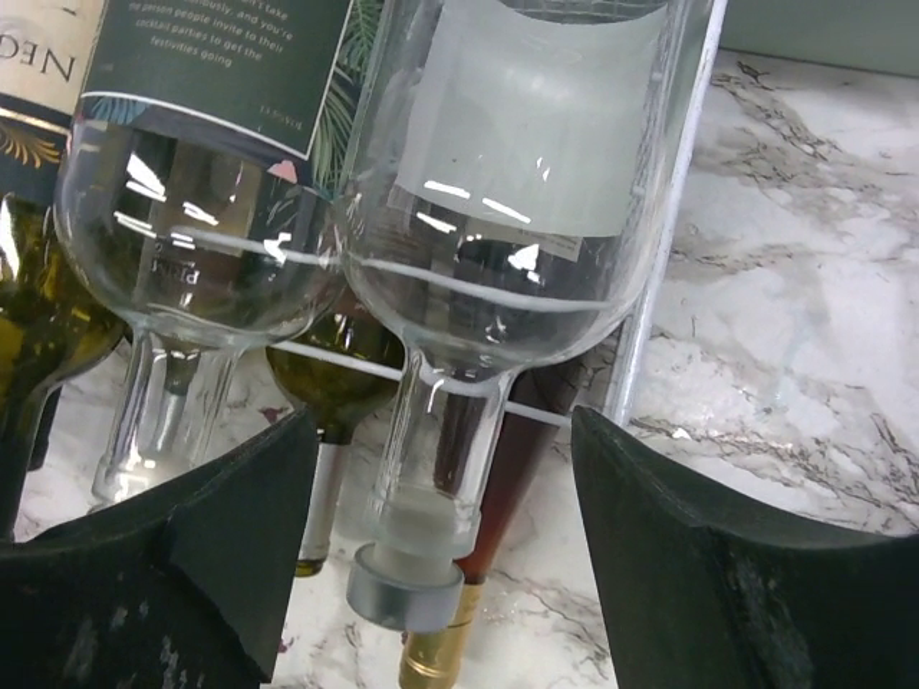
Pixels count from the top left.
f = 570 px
> In camera terms, the target is the gold cap located at (438, 653): what left/right, up/down and forward/back move should the grey cap located at (407, 589) make to get there?
a. 0.3 cm to the right, 8.1 cm down, 11.7 cm forward
b. 0.3 cm to the right, 8.1 cm up, 11.7 cm forward
a
> Fingers open to 0.8 cm. Is the grey cap located at (407, 589) too wide for them?
a. No
b. Yes
b
